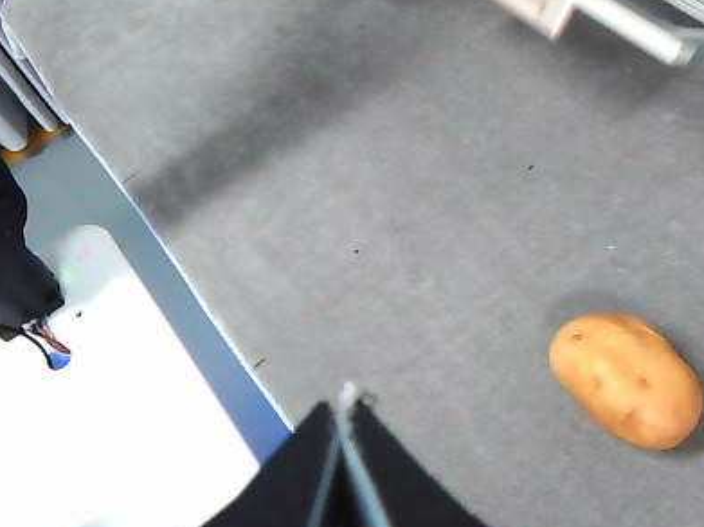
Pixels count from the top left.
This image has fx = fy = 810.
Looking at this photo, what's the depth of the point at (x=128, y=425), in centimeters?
56.9
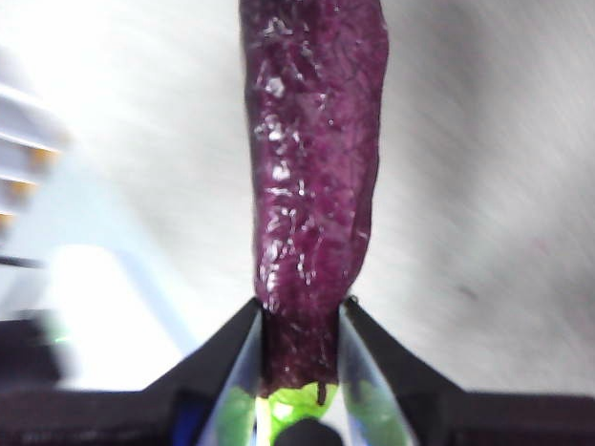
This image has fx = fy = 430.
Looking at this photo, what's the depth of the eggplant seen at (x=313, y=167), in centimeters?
10.6
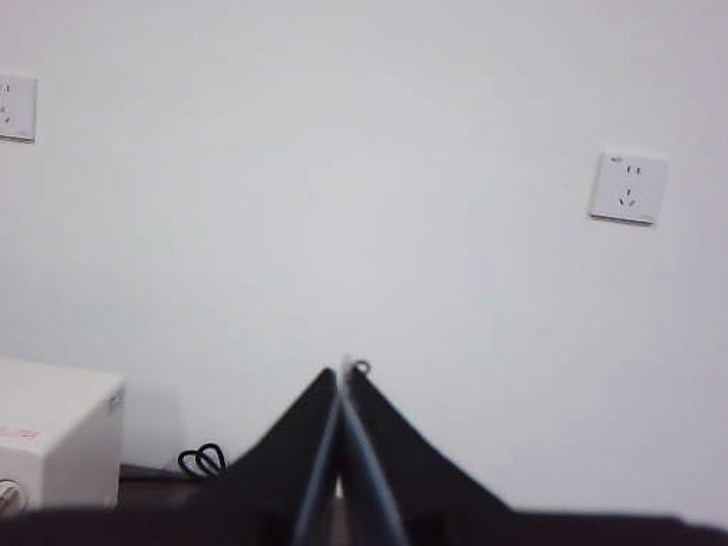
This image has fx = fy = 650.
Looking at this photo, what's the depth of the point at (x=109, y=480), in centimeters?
78.8
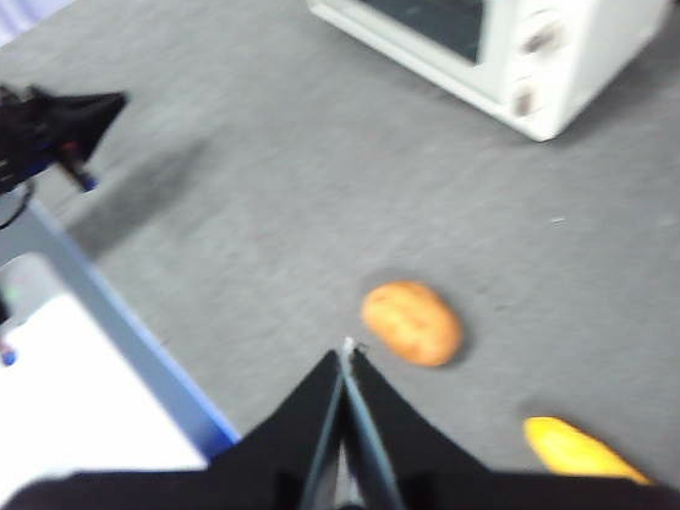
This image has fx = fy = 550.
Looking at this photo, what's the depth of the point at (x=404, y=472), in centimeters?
7.8
